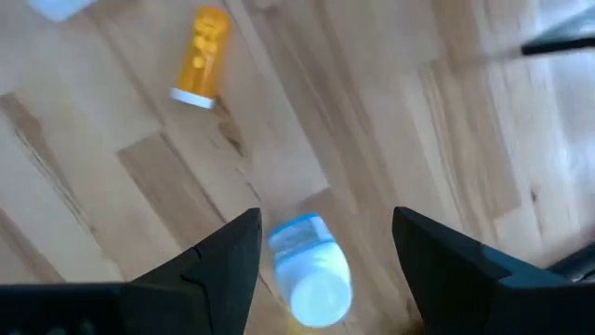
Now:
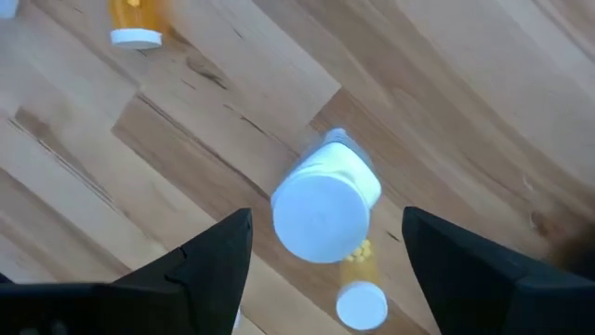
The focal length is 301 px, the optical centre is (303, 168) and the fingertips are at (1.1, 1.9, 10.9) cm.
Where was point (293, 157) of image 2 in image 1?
[275, 223]
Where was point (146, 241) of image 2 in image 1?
[103, 260]
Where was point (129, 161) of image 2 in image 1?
[122, 184]
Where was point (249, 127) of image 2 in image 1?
[249, 192]
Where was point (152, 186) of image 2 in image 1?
[135, 212]
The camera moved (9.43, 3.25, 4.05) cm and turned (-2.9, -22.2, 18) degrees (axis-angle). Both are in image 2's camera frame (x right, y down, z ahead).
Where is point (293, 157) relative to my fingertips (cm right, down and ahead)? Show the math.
Same point in image 1: (275, 223)
Lens distortion: small
Corrected for the turn = (275, 223) rotated by (2.9, 22.2, -18) degrees = (409, 197)
Disparity in x = 409 − 293 = 116 px
Pixels from centre = 409 − 303 = 106 px
Depth = (focal length × move right − pixels from centre × move ahead) ÷ disparity = (301 × 9.43 − 106 × 4.05) ÷ 116 = (2838.43 − 429.3) ÷ 116 = 2409.13 ÷ 116 = 20.8 cm
Right of the camera = (x − centre x) × depth ÷ focal length = (293 − 303) × 20.8 ÷ 301 = -0.7 cm
Down from the camera = (y − centre y) × depth ÷ focal length = (157 − 168) × 20.8 ÷ 301 = -0.8 cm
Offset = (right, down, depth) − fingertips = (-0.7, -0.8, 20.8) − (1.1, 1.9, 10.9) = (-1.8, -2.7, 9.9) cm
Between the fingers? no
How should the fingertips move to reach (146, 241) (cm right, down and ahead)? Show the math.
Same point in image 1: (103, 260)
Lens distortion: small
Corrected for the turn = (103, 260) rotated by (2.9, 22.2, -18) degrees = (271, 264)
Disparity in x = 271 − 146 = 125 px
Pixels from centre = 271 − 303 = -32 px
Depth = (focal length × move right − pixels from centre × move ahead) ÷ disparity = (301 × 9.43 − (-32) × 4.05) ÷ 125 = (2838.43 − (-129.6)) ÷ 125 = 2968.03 ÷ 125 = 23.7 cm
Right of the camera = (x − centre x) × depth ÷ focal length = (146 − 303) × 23.7 ÷ 301 = -12.4 cm
Down from the camera = (y − centre y) × depth ÷ focal length = (241 − 168) × 23.7 ÷ 301 = 5.7 cm
Offset = (right, down, depth) − fingertips = (-12.4, 5.7, 23.7) − (1.1, 1.9, 10.9) = (-13.5, 3.8, 12.8) cm
Between the fingers? no
